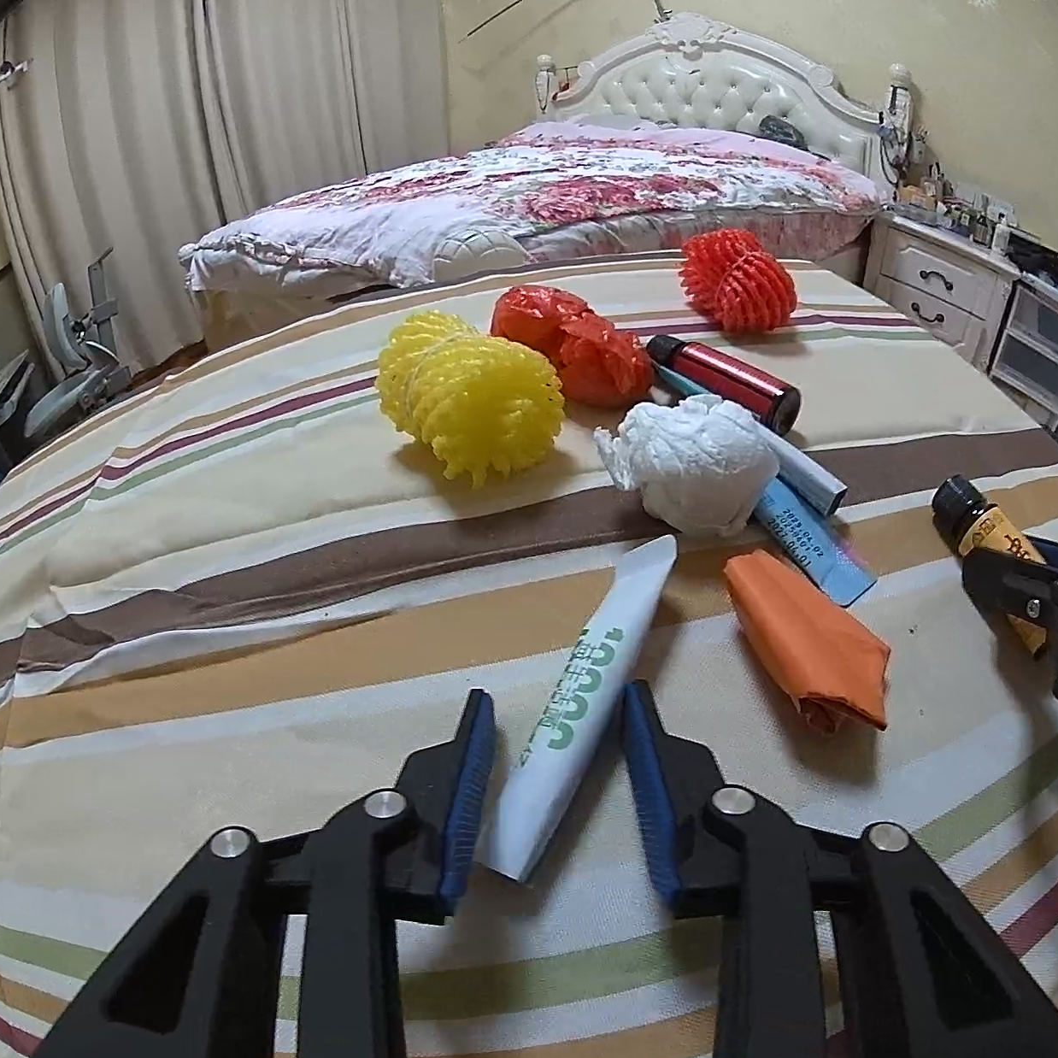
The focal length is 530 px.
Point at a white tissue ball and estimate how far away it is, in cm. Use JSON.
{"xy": [691, 466], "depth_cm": 13.7}
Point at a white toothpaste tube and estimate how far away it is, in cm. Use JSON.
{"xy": [590, 674], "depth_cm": 11.7}
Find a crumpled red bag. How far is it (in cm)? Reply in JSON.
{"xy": [574, 343], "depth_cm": 18.8}
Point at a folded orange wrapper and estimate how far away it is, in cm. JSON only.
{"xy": [811, 647], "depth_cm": 11.3}
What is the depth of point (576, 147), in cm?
157.2
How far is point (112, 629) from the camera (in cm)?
14.8
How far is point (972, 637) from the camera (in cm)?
12.7
